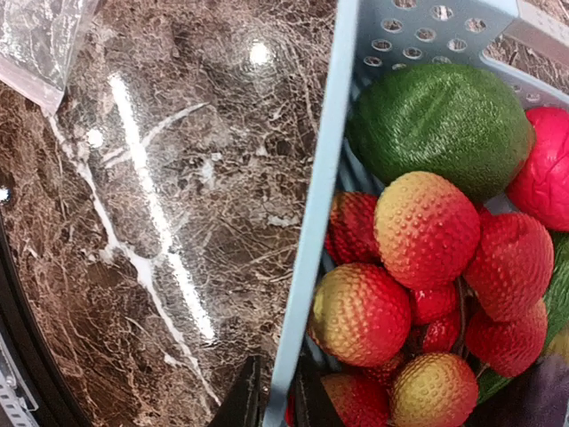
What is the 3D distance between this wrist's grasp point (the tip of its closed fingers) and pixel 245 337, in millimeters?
72

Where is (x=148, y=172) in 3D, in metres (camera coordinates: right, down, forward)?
(-0.071, -0.024, 0.160)

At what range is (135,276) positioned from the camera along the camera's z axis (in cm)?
16.2

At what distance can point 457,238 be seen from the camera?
8.2cm

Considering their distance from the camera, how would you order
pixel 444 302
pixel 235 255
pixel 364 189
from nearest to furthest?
pixel 444 302, pixel 364 189, pixel 235 255

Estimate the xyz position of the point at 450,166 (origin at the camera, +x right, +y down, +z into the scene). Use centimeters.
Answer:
(6.1, -1.6, 9.3)

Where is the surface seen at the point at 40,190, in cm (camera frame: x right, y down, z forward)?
(-15.9, -1.6, 16.3)

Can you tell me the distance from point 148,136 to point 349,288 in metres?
0.134

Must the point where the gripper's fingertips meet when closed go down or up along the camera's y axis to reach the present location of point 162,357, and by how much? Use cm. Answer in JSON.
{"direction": "down", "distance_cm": 3.6}

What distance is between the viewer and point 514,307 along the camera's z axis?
77mm

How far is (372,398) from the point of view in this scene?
0.334ft

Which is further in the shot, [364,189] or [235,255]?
[235,255]

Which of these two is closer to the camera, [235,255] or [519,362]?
[519,362]

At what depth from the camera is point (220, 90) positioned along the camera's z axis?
156 mm

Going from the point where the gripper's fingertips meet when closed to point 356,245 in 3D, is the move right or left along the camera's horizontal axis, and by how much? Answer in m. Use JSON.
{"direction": "right", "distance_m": 0.030}

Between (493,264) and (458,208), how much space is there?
2.3 cm

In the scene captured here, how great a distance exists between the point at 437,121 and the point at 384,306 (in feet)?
0.215

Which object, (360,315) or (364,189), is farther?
(364,189)

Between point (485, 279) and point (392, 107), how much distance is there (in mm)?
69

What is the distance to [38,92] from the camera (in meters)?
0.153

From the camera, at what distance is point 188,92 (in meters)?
0.157

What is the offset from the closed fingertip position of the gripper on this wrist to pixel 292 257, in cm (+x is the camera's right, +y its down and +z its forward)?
(0.8, -2.9, 6.5)

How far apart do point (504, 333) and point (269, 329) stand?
118 millimetres

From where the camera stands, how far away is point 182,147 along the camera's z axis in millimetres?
158

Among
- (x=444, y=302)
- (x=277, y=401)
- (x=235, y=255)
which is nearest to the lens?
(x=277, y=401)

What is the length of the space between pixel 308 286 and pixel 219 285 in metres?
0.099

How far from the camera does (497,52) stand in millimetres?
147
